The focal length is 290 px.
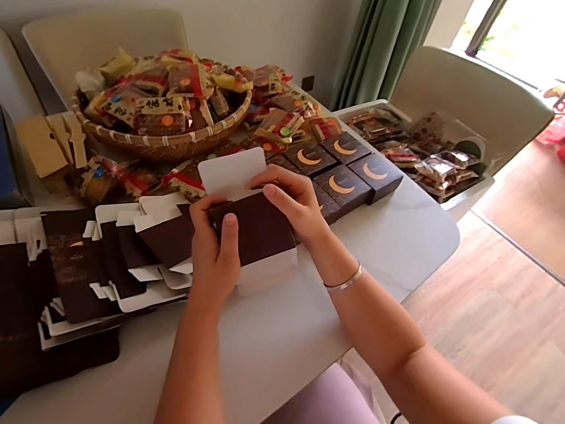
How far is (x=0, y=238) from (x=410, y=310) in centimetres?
132.0

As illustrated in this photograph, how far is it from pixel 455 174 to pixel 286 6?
115.4 cm

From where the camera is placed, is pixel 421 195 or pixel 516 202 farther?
pixel 516 202

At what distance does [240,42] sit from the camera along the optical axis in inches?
56.70

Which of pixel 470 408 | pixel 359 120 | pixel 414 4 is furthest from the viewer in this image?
pixel 414 4

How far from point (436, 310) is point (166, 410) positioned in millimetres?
1246

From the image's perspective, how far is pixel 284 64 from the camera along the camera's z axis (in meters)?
1.550

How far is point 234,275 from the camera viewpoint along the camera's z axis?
1.159ft

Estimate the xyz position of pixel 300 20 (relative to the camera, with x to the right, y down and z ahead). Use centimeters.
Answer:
(8.9, -94.3, 144.3)

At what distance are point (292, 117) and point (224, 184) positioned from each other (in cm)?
35.1

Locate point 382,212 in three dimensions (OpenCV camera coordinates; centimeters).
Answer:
(20.8, 0.2, 60.5)

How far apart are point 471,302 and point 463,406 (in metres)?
1.143

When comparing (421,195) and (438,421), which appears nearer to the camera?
(438,421)

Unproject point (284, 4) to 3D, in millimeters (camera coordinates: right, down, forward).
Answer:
(8, -984, 1389)

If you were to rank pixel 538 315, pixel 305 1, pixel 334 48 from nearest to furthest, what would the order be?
pixel 538 315, pixel 305 1, pixel 334 48

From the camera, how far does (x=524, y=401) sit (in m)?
1.048

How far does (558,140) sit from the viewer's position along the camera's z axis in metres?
1.764

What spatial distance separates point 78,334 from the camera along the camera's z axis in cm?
36.8

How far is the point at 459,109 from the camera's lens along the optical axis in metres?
0.929

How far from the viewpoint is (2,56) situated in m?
0.773

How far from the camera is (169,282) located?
0.428 meters

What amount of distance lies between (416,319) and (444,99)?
0.843m

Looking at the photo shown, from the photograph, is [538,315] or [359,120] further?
[538,315]
